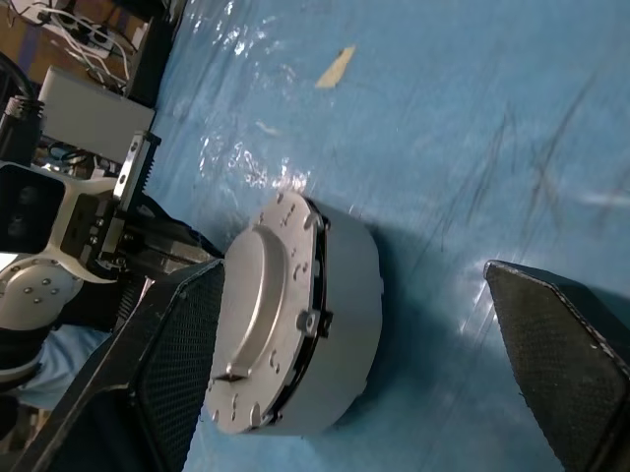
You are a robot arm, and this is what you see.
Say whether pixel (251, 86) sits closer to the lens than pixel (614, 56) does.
no
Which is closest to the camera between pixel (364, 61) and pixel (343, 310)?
pixel (343, 310)
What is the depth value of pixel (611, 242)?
approx. 3.7 inches
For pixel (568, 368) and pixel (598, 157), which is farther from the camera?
pixel (598, 157)
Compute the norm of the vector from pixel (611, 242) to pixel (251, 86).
approx. 11.4 inches
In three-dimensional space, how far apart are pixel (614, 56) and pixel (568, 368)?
approx. 3.5 inches
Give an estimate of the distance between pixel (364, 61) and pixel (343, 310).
approx. 5.5 inches
